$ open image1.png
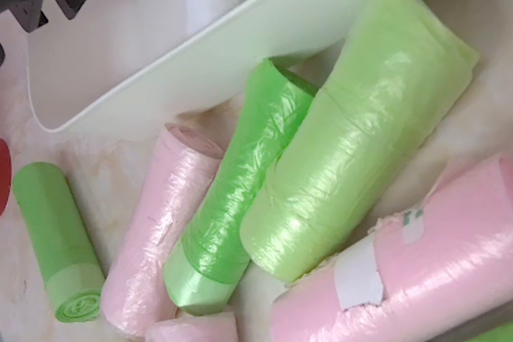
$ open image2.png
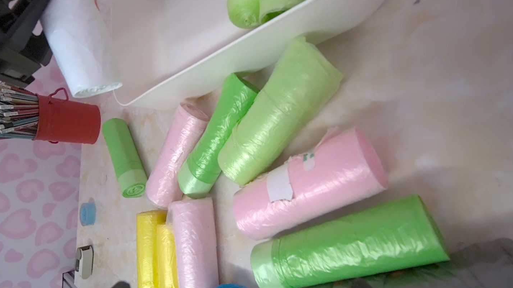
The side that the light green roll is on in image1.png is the right.
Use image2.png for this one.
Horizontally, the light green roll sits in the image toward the left.
